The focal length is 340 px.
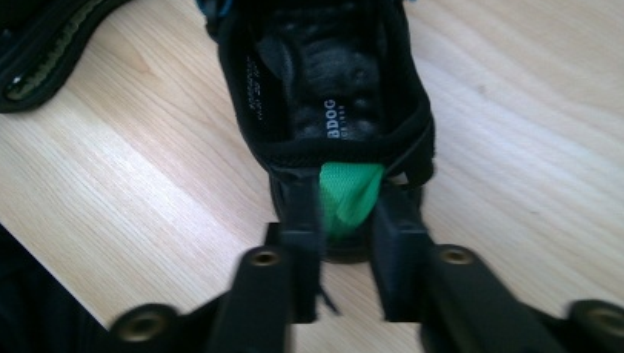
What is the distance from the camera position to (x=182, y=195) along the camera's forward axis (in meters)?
0.187

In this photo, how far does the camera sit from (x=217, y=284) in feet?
0.584

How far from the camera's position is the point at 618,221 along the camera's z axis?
15.7 cm

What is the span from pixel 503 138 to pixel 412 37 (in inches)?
2.83

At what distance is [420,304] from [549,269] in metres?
0.123

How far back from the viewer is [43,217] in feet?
0.639

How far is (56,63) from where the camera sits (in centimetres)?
19.8

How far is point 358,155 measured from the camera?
0.096m

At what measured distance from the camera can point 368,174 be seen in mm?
95

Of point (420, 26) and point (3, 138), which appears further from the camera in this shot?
point (3, 138)

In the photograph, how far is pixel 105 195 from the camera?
0.631 feet

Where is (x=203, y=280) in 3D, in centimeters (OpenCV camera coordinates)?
(-5.8, 5.6, 17.9)

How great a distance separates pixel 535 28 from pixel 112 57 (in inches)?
9.50

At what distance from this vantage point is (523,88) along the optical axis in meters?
0.171

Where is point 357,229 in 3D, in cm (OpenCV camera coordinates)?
(1.3, 1.6, 9.9)

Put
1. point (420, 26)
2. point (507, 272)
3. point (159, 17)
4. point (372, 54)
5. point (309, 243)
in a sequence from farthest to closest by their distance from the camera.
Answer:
1. point (159, 17)
2. point (420, 26)
3. point (507, 272)
4. point (372, 54)
5. point (309, 243)

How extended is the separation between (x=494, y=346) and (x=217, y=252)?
15.4 centimetres

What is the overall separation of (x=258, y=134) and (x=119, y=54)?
0.484 ft

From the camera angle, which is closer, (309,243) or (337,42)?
(309,243)

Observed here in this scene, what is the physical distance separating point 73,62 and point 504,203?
0.260m

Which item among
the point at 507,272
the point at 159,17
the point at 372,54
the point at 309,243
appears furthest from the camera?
the point at 159,17

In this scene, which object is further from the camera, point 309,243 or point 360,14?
point 360,14

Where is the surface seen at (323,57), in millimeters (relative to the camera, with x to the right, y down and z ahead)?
(5, -48, 136)
